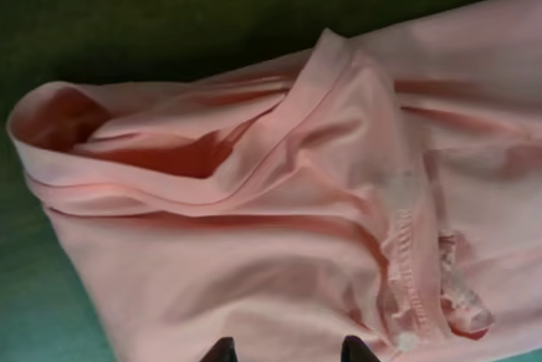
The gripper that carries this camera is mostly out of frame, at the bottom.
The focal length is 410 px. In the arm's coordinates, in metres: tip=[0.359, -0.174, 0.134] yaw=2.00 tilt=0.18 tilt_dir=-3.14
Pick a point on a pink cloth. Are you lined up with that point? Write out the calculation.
Pink cloth: pixel (409, 187)
Going straight down, the gripper lands at: (274, 214)
Offset right in the picture ≈ 0.070 m
Offset up in the picture ≈ 0.014 m
Picture right, in the arm's axes = (cos(yaw), sin(yaw)) = (cos(2.00), sin(2.00)) = (-0.416, 0.909)
Picture up, in the arm's axes = (-sin(yaw), cos(yaw)) = (-0.909, -0.416)
Move = offset right * picture right + offset up * picture up = 0.070 * (-0.416, 0.909) + 0.014 * (-0.909, -0.416) = (-0.042, 0.058) m
New position = tip + move = (0.359, -0.174) + (-0.042, 0.058) = (0.317, -0.116) m
Length of the move = sqrt((-0.042)^2 + 0.058^2) = 0.072 m
Lined up (within 0.02 m)? 0.072 >= 0.02, so no
